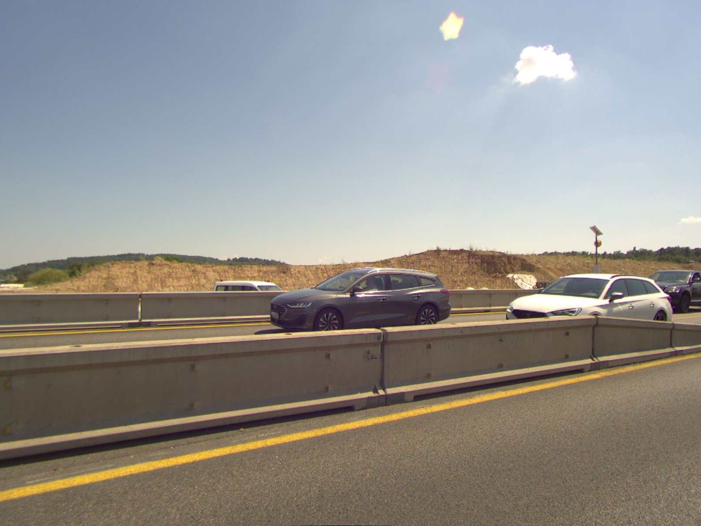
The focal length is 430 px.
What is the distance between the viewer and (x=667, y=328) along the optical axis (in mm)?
8205

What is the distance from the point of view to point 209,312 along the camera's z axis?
36.4 ft

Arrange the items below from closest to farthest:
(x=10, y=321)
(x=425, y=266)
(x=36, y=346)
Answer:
(x=36, y=346)
(x=10, y=321)
(x=425, y=266)

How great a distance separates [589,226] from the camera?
2176 cm

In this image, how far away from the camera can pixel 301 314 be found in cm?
966

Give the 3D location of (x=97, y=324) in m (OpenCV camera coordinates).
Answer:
(-5.98, 1.38, 10.02)

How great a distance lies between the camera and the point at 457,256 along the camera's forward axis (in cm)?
6631

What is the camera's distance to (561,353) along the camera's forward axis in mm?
6467

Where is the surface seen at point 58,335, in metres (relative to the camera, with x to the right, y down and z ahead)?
(-5.78, 1.37, 8.40)

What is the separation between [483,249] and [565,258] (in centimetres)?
1485

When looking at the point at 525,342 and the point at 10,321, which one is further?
the point at 10,321

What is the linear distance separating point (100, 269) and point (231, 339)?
156 ft

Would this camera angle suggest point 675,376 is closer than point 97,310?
Yes

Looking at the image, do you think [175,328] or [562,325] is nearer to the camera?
[562,325]

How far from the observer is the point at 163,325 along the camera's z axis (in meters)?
10.0

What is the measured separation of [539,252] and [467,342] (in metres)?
70.5

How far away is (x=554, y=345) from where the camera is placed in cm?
645

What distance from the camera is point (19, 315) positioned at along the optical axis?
9.23 metres

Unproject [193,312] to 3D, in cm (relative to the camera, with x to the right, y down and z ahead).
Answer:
(-400, 121, 1091)

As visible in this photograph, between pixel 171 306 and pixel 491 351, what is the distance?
8026mm

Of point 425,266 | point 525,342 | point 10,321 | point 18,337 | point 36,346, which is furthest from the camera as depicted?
point 425,266

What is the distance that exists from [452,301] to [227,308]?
19.2ft

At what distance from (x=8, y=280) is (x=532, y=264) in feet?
224
